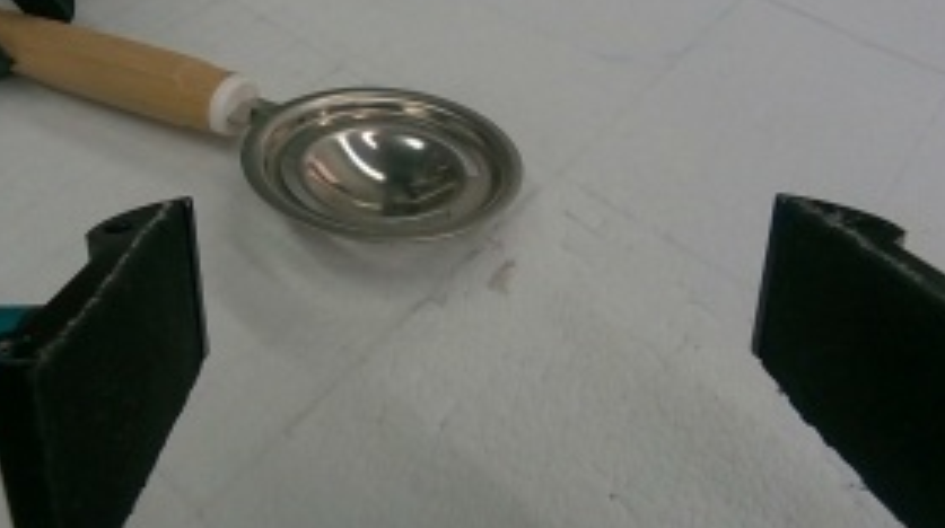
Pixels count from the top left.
- Check the length of the round shiny bowl at <381, 164>. [millimeters]
- I'd put the round shiny bowl at <381, 164> at 72 millimetres.
- Camera-to-light wooden handle range (millimeters)?
- Maybe 208 millimetres.
- Compute the depth of the round shiny bowl at <381, 164> in camera coordinates. [millimeters]
- The camera is 202 millimetres from the round shiny bowl at <381, 164>.
